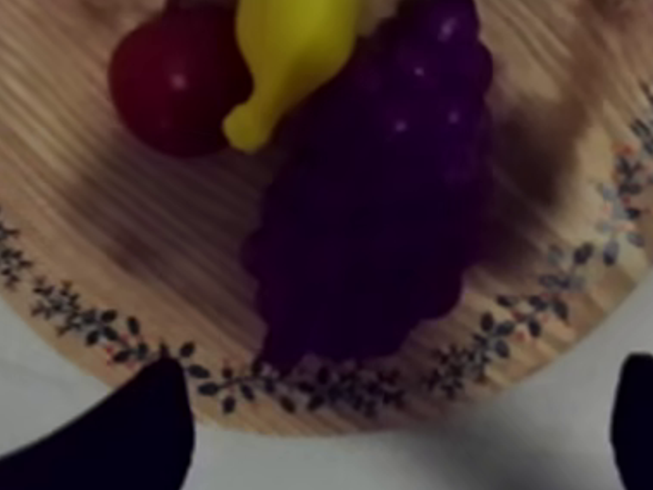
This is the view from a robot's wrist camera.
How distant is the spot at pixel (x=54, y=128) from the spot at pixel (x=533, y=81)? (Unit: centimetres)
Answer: ~17 centimetres
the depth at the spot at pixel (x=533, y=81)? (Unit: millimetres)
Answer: About 204 millimetres.
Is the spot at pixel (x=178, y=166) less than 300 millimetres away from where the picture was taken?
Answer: Yes.
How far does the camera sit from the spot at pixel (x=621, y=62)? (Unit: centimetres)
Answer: Somewhere near 20 centimetres.
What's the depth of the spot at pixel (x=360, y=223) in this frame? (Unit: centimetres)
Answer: 18 centimetres or so.
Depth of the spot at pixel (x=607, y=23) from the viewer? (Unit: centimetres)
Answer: That's 19 centimetres.
